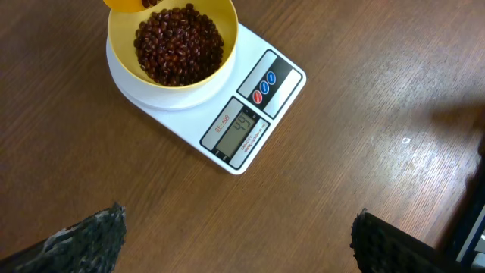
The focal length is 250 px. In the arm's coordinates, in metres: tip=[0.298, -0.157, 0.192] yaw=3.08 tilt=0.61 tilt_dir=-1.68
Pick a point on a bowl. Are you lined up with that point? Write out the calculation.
Bowl: pixel (123, 21)
Spot straight below the gripper: (235, 190)
Offset right in the picture: about -0.113 m
Offset up in the picture: about 0.165 m
Picture right, in the arm's axes = (cos(yaw), sin(yaw)) = (cos(3.08), sin(3.08)) = (-0.998, 0.062)
Picture up, in the arm's axes = (-sin(yaw), cos(yaw)) = (-0.062, -0.998)
Move = offset right * picture right + offset up * picture up = -0.113 * (-0.998, 0.062) + 0.165 * (-0.062, -0.998) = (0.103, -0.172) m
New position = tip + move = (0.298, -0.157) + (0.103, -0.172) = (0.401, -0.329) m
Distance to move = sqrt(0.103^2 + (-0.172)^2) = 0.200 m
Lined up (within 0.02 m)? 0.200 >= 0.02, so no
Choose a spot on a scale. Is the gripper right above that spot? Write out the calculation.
Scale: pixel (223, 116)
Spot straight below the gripper: (235, 190)
Offset right in the picture: about -0.015 m
Offset up in the picture: about 0.084 m
Picture right, in the arm's axes = (cos(yaw), sin(yaw)) = (cos(3.08), sin(3.08)) = (-0.998, 0.062)
Picture up, in the arm's axes = (-sin(yaw), cos(yaw)) = (-0.062, -0.998)
Move = offset right * picture right + offset up * picture up = -0.015 * (-0.998, 0.062) + 0.084 * (-0.062, -0.998) = (0.010, -0.085) m
New position = tip + move = (0.298, -0.157) + (0.010, -0.085) = (0.308, -0.242) m
Distance to move = sqrt(0.010^2 + (-0.085)^2) = 0.086 m
Lined up (within 0.02 m)? 0.086 >= 0.02, so no
